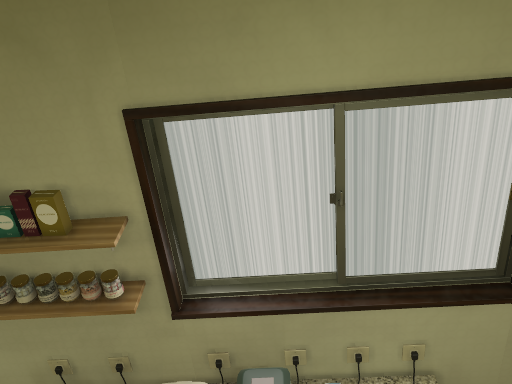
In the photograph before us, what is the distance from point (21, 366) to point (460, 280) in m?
1.752

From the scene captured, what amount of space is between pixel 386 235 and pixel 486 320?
0.503 metres

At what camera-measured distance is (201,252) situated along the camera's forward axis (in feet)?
5.740

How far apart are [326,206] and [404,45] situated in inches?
23.55

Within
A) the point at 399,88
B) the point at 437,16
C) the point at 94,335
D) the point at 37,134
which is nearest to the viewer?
the point at 437,16

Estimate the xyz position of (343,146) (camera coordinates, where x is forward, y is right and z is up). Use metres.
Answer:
(1.480, 0.273, 0.142)

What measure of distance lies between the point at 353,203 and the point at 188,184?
1.837 ft

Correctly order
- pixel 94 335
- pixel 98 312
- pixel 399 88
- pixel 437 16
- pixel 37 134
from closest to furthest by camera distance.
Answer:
pixel 437 16 → pixel 399 88 → pixel 37 134 → pixel 98 312 → pixel 94 335

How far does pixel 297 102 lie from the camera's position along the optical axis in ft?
4.364

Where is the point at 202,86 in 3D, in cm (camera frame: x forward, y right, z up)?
(132.9, -15.0, 29.6)

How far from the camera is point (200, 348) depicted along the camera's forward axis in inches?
72.65

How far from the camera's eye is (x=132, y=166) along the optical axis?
1.461 metres

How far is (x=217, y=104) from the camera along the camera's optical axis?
1341mm

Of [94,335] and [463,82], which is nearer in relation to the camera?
[463,82]

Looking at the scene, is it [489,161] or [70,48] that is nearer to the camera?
[70,48]

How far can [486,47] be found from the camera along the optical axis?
1251mm

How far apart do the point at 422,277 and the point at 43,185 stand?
134.0 cm

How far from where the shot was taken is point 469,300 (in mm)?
1649

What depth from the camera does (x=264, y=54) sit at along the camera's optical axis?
127.9 cm

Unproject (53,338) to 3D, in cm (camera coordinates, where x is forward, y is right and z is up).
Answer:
(184.5, -78.8, -57.0)

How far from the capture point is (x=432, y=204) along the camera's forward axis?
1582 millimetres

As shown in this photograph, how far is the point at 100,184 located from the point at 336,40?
83.4 cm

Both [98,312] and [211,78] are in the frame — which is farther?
[98,312]
